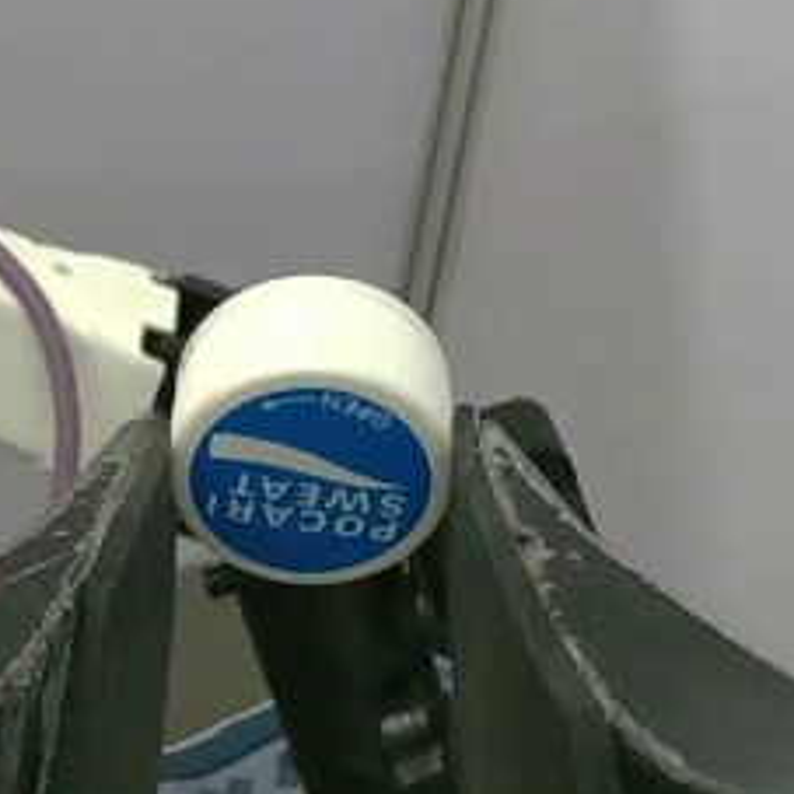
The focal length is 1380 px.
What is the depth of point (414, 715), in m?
0.443
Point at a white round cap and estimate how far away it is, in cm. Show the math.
Position in the image: (313, 428)
Edge pixels: (313, 278), (313, 582)
Size in pixels = 582 − 278 = 304 px
Actual size ≈ 3.1 cm
Depth = focal length × actual size / size in pixels = 1380 × 3.1 / 304 = 14.1 cm
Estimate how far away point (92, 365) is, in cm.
39.0
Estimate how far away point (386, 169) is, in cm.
105.8
